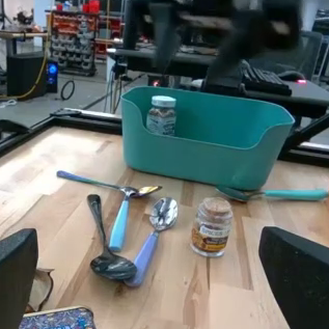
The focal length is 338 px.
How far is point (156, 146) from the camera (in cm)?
50.8
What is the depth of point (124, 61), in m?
1.31
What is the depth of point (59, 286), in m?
0.31
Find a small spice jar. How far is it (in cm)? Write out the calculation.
Position in the image: (163, 115)
Edge pixels: (147, 114), (175, 116)
Apparent span = √((175 - 147)² + (116 - 114)²) = 28 px
True span ≈ 4.7 cm
Distance = focal length · true span / apparent span = 338 · 4.7 / 28 = 56.7 cm
